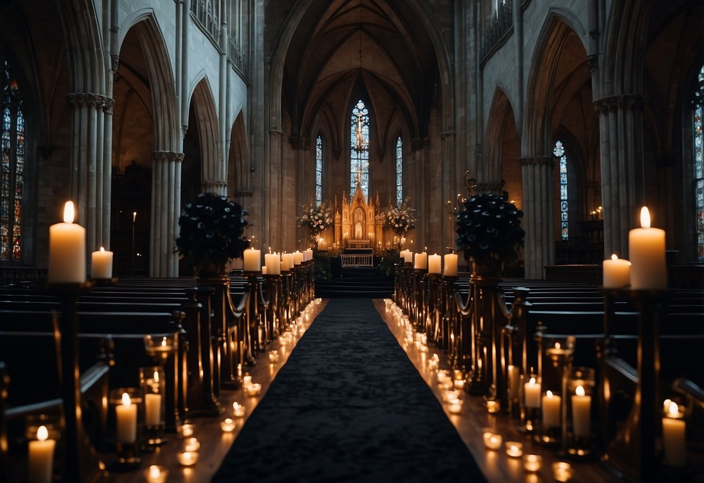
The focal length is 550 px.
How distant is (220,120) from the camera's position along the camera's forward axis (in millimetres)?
17766

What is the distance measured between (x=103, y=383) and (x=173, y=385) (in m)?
0.67

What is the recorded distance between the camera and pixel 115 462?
3.13m

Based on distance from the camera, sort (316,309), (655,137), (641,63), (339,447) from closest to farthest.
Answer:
(339,447)
(641,63)
(316,309)
(655,137)

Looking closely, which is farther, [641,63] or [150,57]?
[150,57]

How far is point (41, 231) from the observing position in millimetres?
15891

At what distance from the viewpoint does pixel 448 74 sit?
69.6ft

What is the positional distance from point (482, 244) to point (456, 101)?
17.0 metres

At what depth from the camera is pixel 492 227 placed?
4.92 metres

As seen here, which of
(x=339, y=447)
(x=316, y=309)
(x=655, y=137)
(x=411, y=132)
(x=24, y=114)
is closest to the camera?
(x=339, y=447)

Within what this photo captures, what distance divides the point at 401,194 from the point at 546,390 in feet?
94.2

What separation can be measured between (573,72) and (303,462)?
56.4 ft

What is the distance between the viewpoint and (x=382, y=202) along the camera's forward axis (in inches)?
1316

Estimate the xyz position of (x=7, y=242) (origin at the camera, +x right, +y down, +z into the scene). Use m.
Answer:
(-9.77, 0.02, 15.55)

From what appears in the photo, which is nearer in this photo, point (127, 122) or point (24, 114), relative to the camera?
point (24, 114)

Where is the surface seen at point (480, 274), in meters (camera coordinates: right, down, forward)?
(1.13, 0.29, 4.84)

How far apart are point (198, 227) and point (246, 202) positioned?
1685 cm

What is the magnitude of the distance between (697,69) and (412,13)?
1157 cm

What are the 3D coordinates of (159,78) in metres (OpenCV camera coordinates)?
(-4.80, -4.07, 13.66)

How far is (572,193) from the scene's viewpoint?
2431 centimetres

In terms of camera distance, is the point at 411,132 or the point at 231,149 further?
the point at 411,132

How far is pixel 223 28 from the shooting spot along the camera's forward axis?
1766 centimetres

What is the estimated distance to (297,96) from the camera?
28.2 metres
